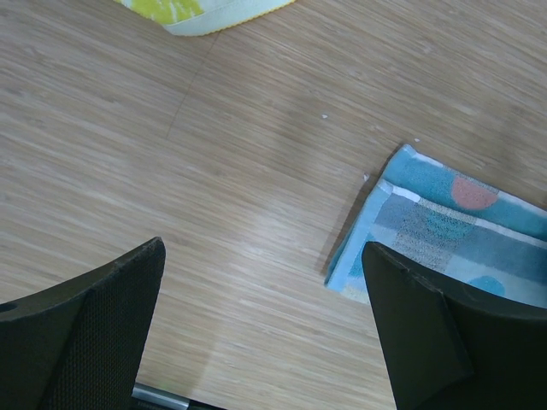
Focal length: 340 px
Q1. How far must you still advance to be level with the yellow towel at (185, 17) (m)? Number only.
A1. 0.18

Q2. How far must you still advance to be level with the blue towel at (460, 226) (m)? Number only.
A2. 0.09

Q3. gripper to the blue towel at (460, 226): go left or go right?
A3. right

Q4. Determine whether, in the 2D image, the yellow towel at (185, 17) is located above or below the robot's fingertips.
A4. above

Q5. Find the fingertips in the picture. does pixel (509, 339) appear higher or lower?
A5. lower

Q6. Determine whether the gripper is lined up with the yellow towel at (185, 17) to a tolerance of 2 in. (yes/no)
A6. no

